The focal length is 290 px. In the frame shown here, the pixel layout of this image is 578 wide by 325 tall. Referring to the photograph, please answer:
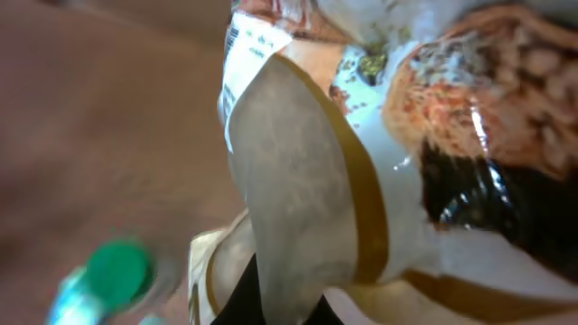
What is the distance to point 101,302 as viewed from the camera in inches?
13.03

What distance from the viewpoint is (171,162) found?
0.421 m

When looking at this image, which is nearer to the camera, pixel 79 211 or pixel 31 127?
pixel 79 211

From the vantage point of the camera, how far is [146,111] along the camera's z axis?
1.516ft

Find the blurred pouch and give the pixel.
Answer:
(379, 162)

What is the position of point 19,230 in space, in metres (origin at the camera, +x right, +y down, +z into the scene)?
(-0.387, 0.100, 0.421)

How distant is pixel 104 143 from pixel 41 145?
117 mm

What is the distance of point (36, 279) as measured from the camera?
1.277ft

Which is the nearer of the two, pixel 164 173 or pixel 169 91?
pixel 164 173

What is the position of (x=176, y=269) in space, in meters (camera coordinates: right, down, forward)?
(-0.137, 0.135, 0.364)

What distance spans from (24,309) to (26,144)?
0.256 m

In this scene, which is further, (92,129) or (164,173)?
(92,129)

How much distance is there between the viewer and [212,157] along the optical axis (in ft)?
1.357

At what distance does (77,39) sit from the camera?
553 millimetres

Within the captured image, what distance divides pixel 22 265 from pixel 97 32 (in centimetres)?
41.9

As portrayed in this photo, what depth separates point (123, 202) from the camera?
41.0cm

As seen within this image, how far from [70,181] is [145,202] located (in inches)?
5.37

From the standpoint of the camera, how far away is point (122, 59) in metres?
0.514
